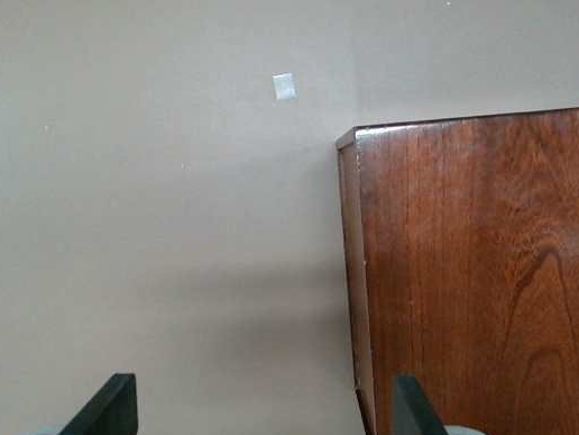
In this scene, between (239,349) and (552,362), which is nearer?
(552,362)

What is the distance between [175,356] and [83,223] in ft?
0.718

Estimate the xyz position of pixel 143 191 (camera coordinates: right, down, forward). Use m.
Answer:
(-0.192, -0.034, 0.572)

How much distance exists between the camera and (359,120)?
55.7 cm

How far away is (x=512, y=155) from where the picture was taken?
1.161ft

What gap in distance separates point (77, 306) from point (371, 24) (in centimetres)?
53.6

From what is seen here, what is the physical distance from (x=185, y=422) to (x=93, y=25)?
1.779ft

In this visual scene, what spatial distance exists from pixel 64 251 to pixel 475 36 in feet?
1.975

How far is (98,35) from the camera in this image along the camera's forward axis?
55.1cm

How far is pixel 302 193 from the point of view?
0.568 m

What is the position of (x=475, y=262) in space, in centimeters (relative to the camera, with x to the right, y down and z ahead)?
(15.7, 3.8, 36.4)

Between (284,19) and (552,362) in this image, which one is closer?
(552,362)

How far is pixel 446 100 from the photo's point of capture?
552 mm

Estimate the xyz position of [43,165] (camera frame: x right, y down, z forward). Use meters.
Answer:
(-0.324, -0.068, 0.571)

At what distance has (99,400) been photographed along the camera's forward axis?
13.1 cm

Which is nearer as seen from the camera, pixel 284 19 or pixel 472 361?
pixel 472 361

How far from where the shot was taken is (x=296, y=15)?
0.543 metres

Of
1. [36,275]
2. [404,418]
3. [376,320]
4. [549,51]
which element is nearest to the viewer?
[404,418]

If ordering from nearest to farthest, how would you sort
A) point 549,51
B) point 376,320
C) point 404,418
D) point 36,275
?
point 404,418 → point 376,320 → point 549,51 → point 36,275

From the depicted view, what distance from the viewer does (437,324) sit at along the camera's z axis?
37.1 centimetres

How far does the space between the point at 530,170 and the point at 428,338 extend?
165 millimetres

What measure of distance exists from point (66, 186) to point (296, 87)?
32.8 centimetres

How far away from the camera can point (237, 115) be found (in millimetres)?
559
